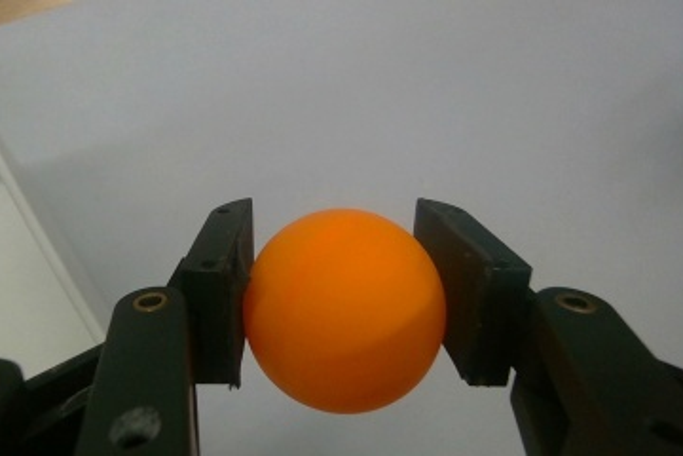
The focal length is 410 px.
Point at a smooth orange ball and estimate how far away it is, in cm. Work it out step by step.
Location: (346, 301)
Edges: (245, 310), (444, 310)
Apparent span = 444 − 245 = 199 px
True span ≈ 4.1 cm
Depth = focal length × true span / apparent span = 410 × 4.1 / 199 = 8.4 cm
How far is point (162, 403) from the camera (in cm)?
5.2
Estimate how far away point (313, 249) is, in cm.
8.5
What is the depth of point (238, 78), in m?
0.282
